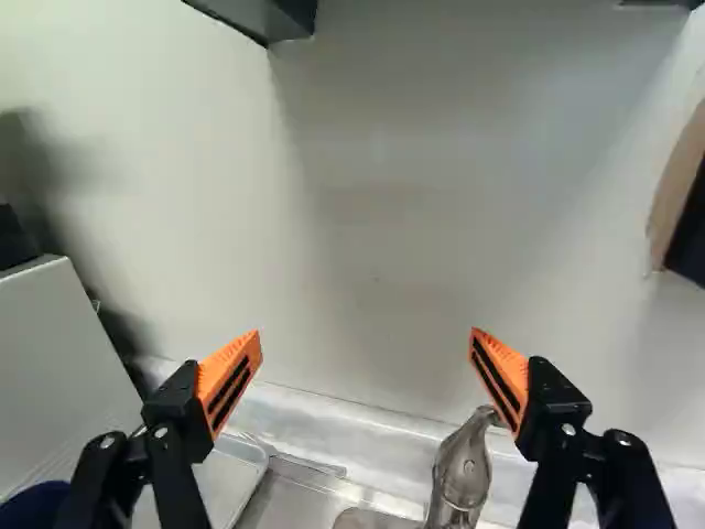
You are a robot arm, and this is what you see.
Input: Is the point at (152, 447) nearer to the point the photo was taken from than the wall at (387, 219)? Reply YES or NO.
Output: YES
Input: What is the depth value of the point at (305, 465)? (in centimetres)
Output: 40 centimetres
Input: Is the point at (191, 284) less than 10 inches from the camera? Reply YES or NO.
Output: NO
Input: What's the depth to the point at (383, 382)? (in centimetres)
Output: 36 centimetres
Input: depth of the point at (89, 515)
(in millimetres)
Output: 77 millimetres
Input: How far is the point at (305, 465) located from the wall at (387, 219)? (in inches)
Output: 15 inches
